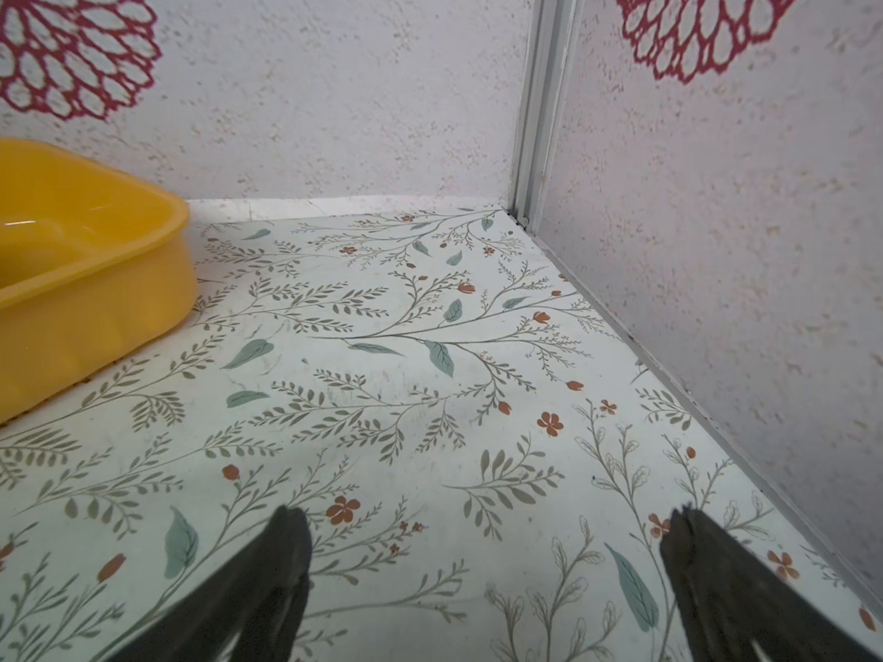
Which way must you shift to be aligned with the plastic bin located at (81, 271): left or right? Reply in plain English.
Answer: Left, I think.
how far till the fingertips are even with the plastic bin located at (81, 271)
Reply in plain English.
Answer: About 118 mm.
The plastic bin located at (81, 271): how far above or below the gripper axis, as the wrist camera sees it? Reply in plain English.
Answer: A correction of 23 mm up.
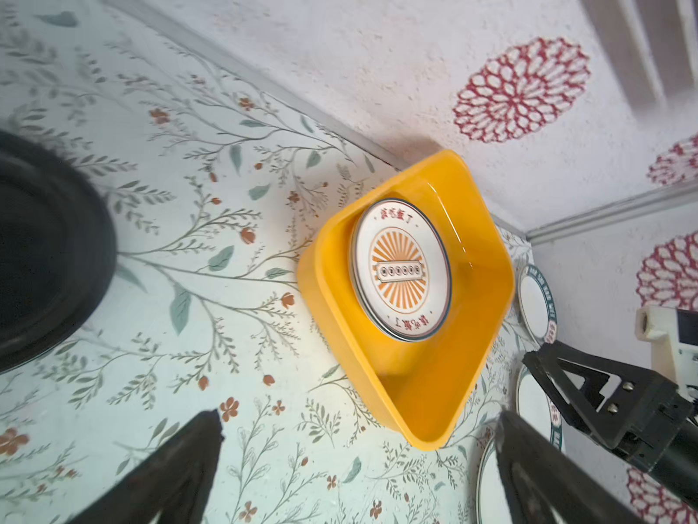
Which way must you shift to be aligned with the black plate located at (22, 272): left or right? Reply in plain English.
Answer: Left, I think.
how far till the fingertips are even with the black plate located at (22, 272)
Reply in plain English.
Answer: About 108 mm.
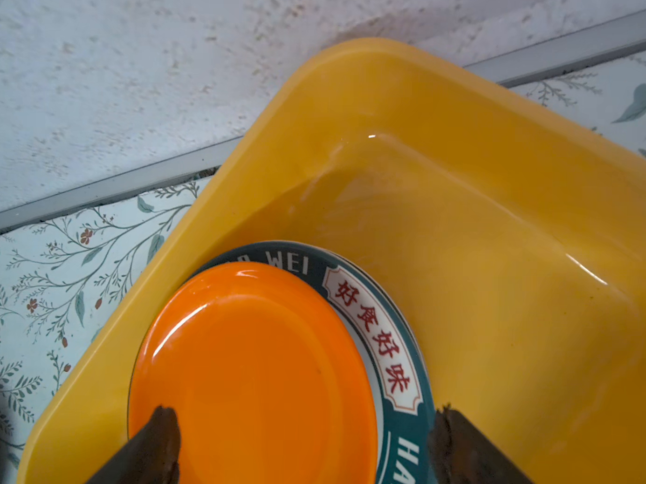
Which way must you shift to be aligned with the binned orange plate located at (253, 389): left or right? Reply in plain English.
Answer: Left, I think.
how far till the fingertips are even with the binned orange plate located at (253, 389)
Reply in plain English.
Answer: About 62 mm.
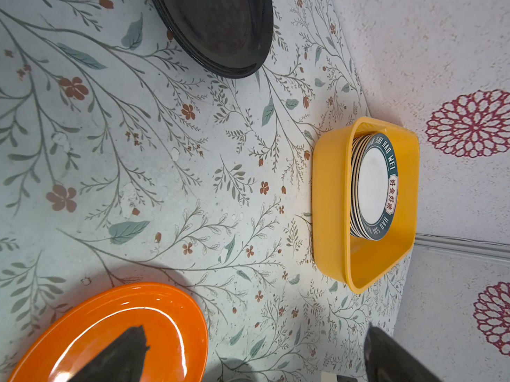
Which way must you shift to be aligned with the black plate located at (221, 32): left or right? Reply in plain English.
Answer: Left, I think.
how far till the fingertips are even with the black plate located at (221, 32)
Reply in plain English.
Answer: About 232 mm.
